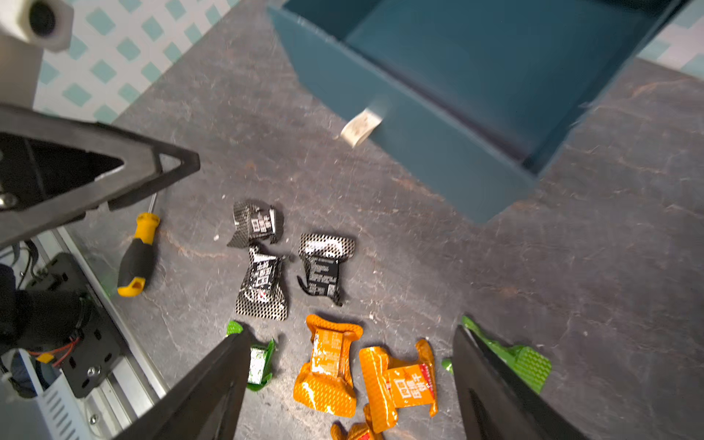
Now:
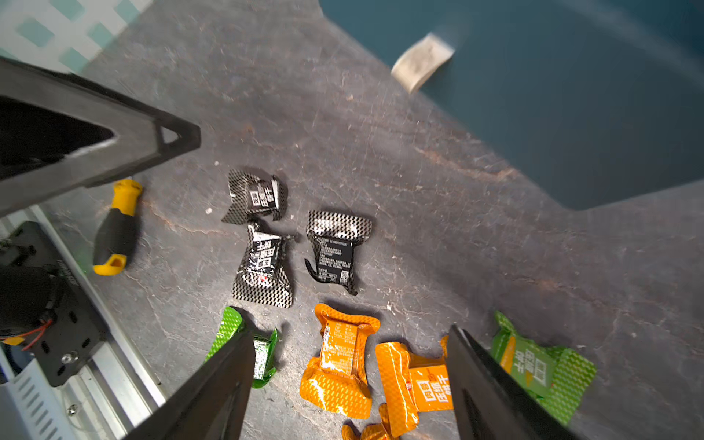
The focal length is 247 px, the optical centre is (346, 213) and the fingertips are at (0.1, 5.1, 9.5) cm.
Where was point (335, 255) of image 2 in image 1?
[323, 271]
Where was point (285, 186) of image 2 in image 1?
[281, 213]
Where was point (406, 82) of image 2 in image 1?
[350, 141]
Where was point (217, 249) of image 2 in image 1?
[223, 270]
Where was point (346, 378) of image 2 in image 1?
[333, 380]
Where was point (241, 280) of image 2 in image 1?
[243, 297]
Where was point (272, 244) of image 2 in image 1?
[269, 263]
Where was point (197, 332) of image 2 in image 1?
[204, 345]
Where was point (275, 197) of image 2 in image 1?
[272, 224]
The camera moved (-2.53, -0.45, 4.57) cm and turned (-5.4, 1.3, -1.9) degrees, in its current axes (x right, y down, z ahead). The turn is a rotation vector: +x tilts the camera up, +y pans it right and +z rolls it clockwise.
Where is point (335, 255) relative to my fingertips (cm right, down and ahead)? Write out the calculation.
In image 1: (323, 271)
Lens distortion: small
Without the rotation = (323, 271) rotated by (5.4, -1.3, 1.9) degrees = (316, 246)
Shift in x = 316 - 335 = -19 px
Pixels from centre = 316 - 346 = -30 px
Depth = (focal length × move right - pixels from centre × move ahead) / shift = (247 × (-2.53) - (-30) × 4.57) / (-19) = (-624.91 - (-137.1)) / (-19) = -487.81 / (-19) = 25.7 cm
Right of the camera ≈ -1.1 cm
Down from the camera ≈ 4.1 cm
Offset = (right, down, depth) - fingertips = (-1.1, 4.1, 25.7) - (0.1, 5.1, 9.5) = (-1.2, -1.0, 16.2) cm
Between the fingers? no
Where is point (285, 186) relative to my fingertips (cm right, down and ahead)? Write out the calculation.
In image 1: (281, 213)
Lens distortion: small
Without the rotation = (281, 213) rotated by (5.4, -1.3, 1.9) degrees = (275, 187)
Shift in x = 275 - 285 = -10 px
Pixels from centre = 275 - 346 = -71 px
Depth = (focal length × move right - pixels from centre × move ahead) / shift = (247 × (-2.53) - (-71) × 4.57) / (-10) = (-624.91 - (-324.47)) / (-10) = -300.44 / (-10) = 30.0 cm
Right of the camera ≈ -7.4 cm
Down from the camera ≈ -3.1 cm
Offset = (right, down, depth) - fingertips = (-7.4, -3.1, 30.0) - (0.1, 5.1, 9.5) = (-7.5, -8.2, 20.5) cm
Between the fingers? no
